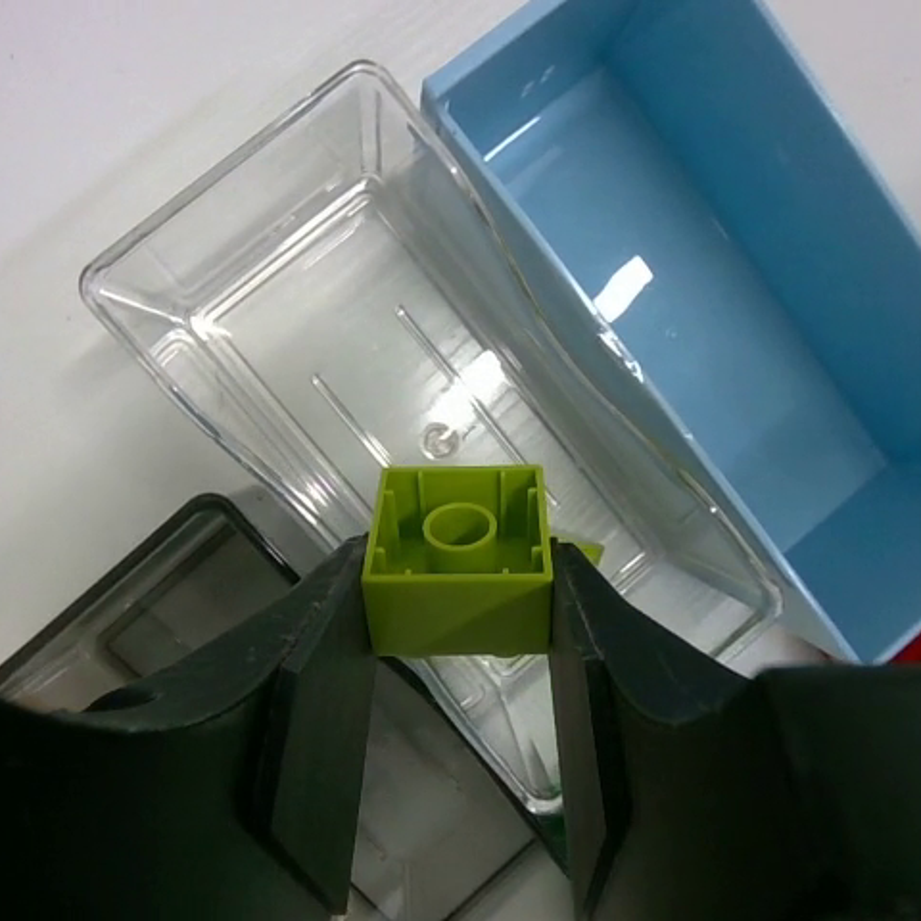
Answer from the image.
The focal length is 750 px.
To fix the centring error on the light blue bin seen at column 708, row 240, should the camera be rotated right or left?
Right.
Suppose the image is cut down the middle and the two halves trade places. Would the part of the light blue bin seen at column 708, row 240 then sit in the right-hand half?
No.
